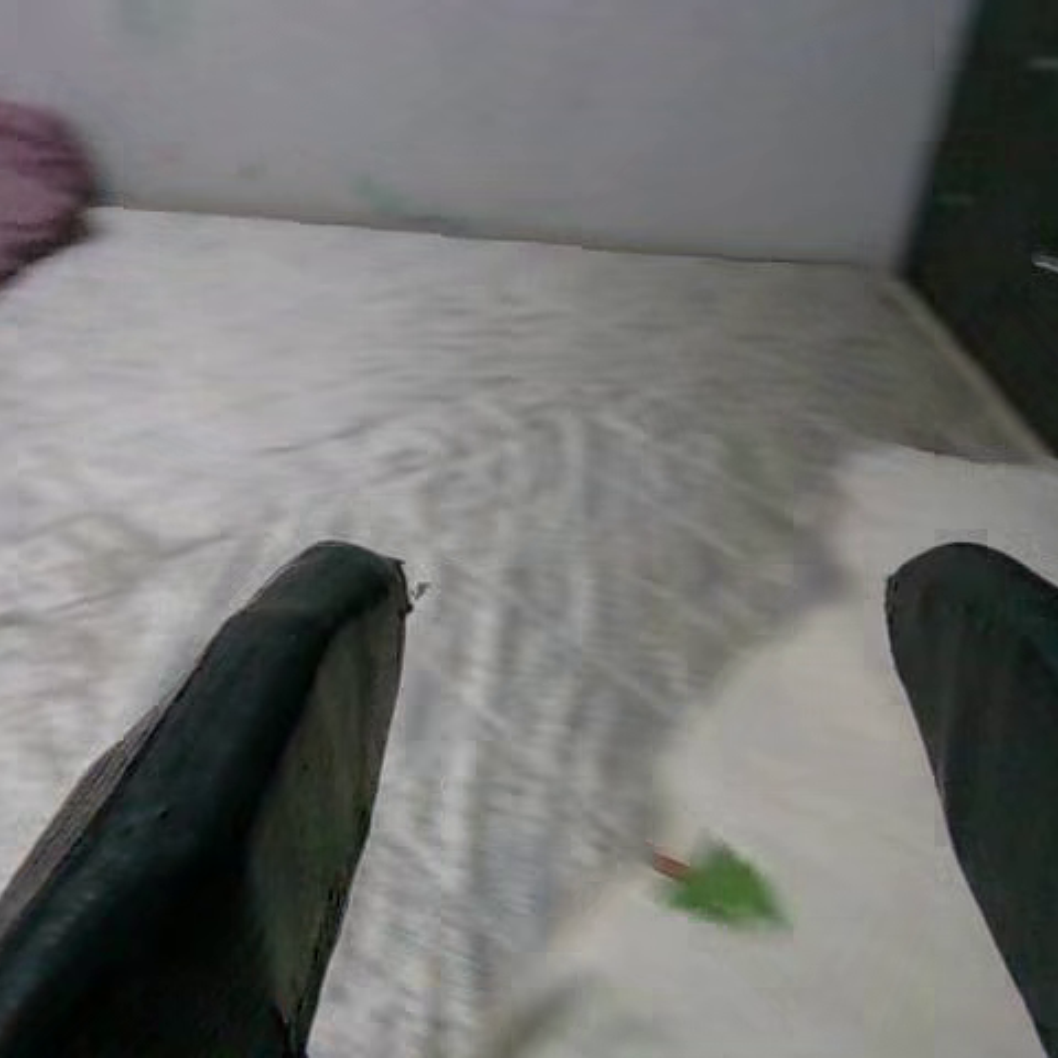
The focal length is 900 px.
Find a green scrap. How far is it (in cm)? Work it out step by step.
Pixel: (728, 884)
Edge pixels: (664, 887), (770, 887)
Apparent size = 770 − 664 = 106 px
Physical size ≈ 4.2 cm
Depth = focal length × physical size / apparent size = 900 × 4.2 / 106 = 35.7 cm
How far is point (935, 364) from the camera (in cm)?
110.1
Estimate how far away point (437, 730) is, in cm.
59.1
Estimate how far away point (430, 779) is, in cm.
56.0
